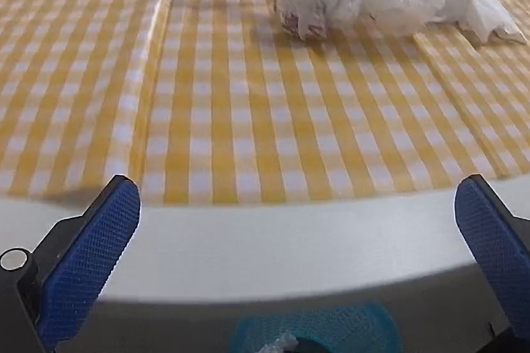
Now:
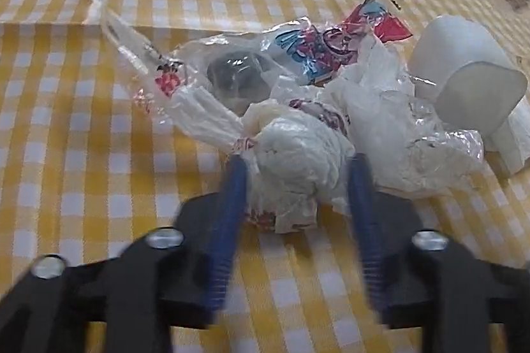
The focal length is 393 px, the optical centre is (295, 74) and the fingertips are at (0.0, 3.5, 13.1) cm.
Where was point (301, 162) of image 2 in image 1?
out of view
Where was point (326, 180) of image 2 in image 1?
out of view
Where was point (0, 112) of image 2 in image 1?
out of view
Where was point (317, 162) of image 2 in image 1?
out of view
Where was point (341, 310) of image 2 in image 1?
[341, 78]
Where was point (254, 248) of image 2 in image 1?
[286, 46]
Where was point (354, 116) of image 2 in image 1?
out of view
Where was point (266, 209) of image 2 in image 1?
[292, 13]
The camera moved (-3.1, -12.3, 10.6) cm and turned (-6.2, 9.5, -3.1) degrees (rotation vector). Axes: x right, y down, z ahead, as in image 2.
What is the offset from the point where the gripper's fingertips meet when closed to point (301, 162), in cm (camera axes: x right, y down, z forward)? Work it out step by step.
In image 1: out of view, so can't triangulate
Estimated depth ~ 13.9 cm
Right of the camera = (x - centre x) * depth / focal length = (301 - 295) * 13.9 / 393 = 0.2 cm
Down from the camera = (y - centre y) * depth / focal length = (162 - 74) * 13.9 / 393 = 3.1 cm
From the fingertips = (right, down, depth) - fingertips = (0.2, 3.1, 13.9) - (0.0, 3.5, 13.1) = (0.2, -0.4, 0.8) cm
Between the fingers? maybe
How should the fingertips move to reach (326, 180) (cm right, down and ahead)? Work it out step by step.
In image 1: out of view, so can't triangulate
Estimated depth ~ 14.1 cm
Right of the camera = (x - centre x) * depth / focal length = (326 - 295) * 14.1 / 393 = 1.1 cm
Down from the camera = (y - centre y) * depth / focal length = (180 - 74) * 14.1 / 393 = 3.8 cm
From the fingertips = (right, down, depth) - fingertips = (1.1, 3.8, 14.1) - (0.0, 3.5, 13.1) = (1.1, 0.3, 1.0) cm
Between the fingers? maybe
